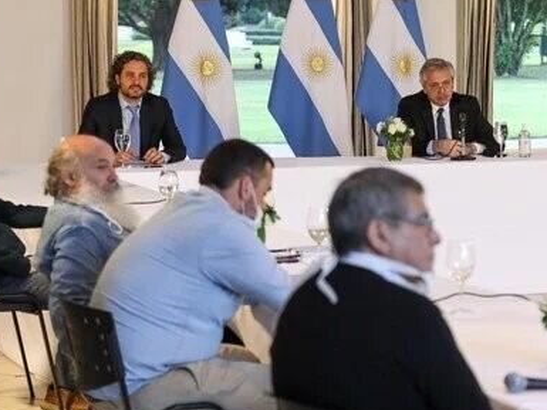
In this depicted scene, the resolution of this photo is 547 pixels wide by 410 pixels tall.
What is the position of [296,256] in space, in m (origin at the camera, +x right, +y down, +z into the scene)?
(0.08, 0.18, 5.96)

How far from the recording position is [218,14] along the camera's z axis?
469 inches

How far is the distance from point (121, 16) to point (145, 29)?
0.76ft

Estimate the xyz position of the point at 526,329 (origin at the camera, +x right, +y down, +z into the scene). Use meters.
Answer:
(0.67, 0.33, 4.48)

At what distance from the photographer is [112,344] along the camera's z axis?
4522 millimetres

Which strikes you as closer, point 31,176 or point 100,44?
point 31,176

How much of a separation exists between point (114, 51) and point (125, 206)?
710 centimetres

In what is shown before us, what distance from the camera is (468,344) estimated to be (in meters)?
4.28

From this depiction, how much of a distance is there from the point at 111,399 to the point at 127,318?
235 mm

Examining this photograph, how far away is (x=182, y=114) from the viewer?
11.9 meters

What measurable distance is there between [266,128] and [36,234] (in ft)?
20.9

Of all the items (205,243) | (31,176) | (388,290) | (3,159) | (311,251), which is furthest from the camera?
(3,159)

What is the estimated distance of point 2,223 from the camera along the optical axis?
7.36 meters

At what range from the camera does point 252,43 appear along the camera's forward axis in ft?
46.5

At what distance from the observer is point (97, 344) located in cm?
459

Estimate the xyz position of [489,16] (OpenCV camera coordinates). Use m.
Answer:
(1.71, -1.50, 13.39)

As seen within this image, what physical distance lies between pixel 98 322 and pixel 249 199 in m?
0.55

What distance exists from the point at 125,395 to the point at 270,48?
9767 mm

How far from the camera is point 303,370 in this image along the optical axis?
137 inches

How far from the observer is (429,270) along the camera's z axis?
3551 mm

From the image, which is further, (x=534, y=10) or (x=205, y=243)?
(x=534, y=10)

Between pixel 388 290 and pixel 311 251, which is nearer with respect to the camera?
pixel 388 290

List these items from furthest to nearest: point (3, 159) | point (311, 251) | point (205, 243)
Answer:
point (3, 159) > point (311, 251) > point (205, 243)
